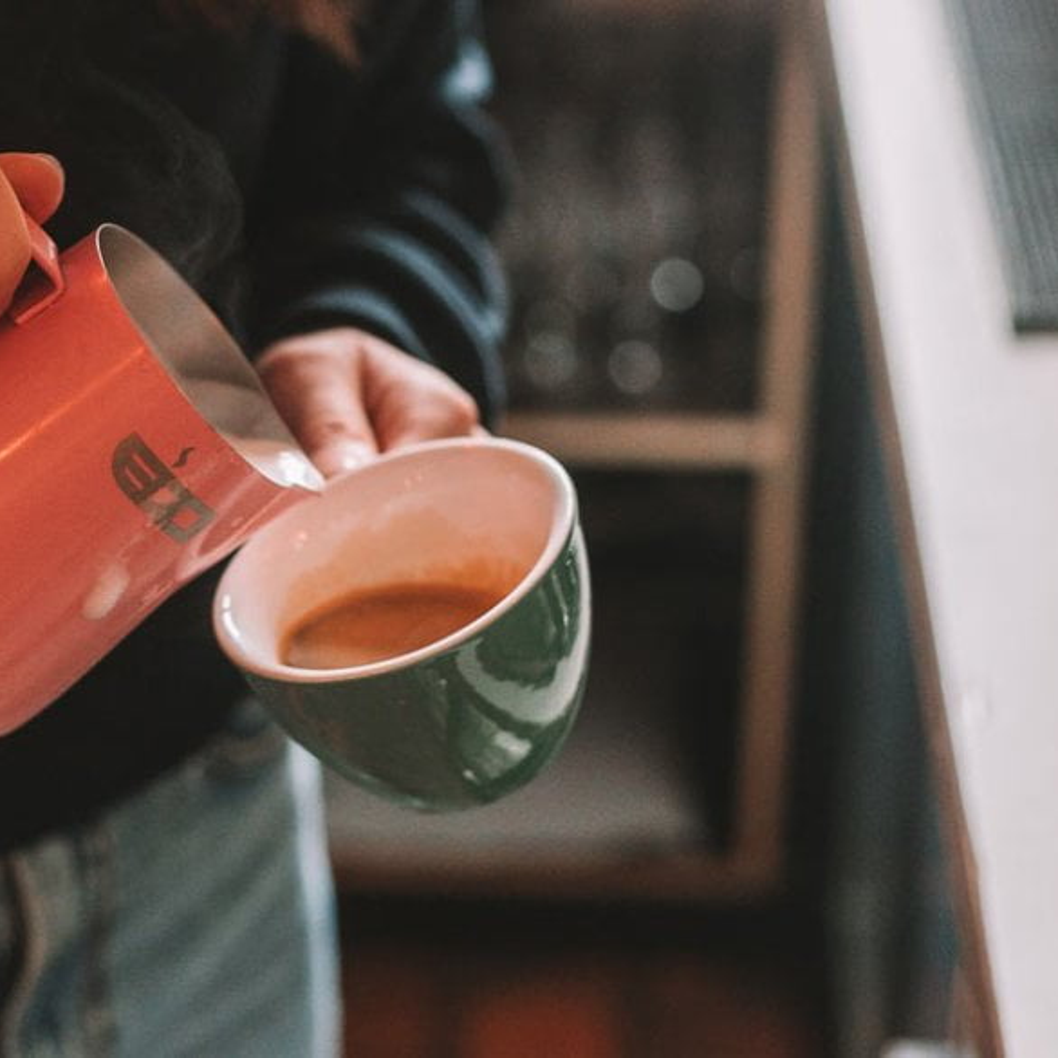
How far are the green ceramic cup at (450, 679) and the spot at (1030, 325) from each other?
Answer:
Straight line: 30.2 centimetres.
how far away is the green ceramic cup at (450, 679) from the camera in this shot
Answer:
Roughly 62.8 centimetres.
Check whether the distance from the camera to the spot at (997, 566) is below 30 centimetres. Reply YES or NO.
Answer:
NO.
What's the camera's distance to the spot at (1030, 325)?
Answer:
It's about 84.6 centimetres away.
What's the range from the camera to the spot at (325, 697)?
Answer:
About 63.2 centimetres from the camera.
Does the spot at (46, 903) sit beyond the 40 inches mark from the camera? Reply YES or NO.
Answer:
NO.
